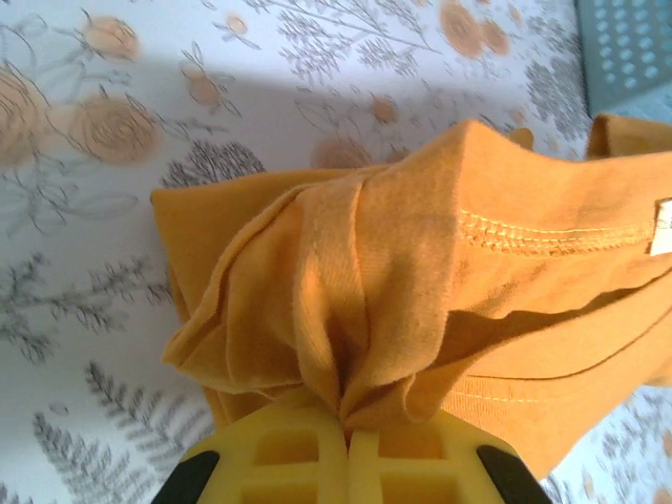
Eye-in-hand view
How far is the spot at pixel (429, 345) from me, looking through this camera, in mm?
approximately 65 mm
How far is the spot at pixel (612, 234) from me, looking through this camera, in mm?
approximately 106 mm
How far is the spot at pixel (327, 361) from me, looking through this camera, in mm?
approximately 73 mm
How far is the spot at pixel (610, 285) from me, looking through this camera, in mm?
approximately 113 mm
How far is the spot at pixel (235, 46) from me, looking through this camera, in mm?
approximately 192 mm
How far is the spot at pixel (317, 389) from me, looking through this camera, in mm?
approximately 75 mm
